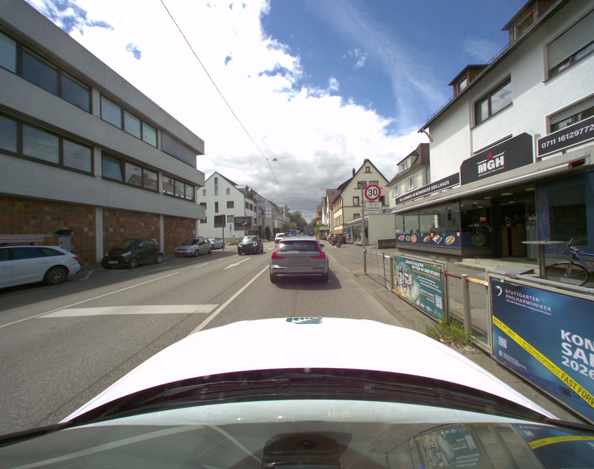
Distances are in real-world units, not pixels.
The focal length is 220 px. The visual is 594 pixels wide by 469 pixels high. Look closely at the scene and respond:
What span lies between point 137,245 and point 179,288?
8918 millimetres

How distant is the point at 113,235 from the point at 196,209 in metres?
8.92

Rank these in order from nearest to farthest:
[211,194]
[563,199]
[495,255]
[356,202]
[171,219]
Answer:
[563,199] < [495,255] < [171,219] < [356,202] < [211,194]

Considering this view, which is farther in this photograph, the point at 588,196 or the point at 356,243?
the point at 356,243

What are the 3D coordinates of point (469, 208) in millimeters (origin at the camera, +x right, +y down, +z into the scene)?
(9785, -1398, 12935)

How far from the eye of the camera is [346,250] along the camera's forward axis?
745 inches

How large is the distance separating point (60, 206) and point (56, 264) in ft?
19.6

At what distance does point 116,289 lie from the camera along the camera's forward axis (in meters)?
6.82

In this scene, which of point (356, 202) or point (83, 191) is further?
point (356, 202)

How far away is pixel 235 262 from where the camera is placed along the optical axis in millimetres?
12745

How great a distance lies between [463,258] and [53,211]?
19.5 metres

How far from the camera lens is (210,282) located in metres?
7.16

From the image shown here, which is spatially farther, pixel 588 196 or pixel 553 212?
pixel 553 212

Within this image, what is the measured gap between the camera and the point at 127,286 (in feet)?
23.7

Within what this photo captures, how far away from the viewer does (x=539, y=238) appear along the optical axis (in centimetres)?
602

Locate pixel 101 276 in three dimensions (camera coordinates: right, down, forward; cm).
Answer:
(-853, 184, 950)

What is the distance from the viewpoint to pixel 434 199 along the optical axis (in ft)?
34.7

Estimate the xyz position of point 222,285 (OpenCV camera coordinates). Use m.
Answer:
(-2.40, 1.58, 6.80)

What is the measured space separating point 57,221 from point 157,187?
308 inches

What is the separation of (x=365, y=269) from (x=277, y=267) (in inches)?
134

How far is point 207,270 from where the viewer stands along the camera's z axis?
9797 mm

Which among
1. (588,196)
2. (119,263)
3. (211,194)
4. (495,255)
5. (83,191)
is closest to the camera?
(588,196)

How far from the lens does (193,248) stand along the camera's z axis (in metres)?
17.3
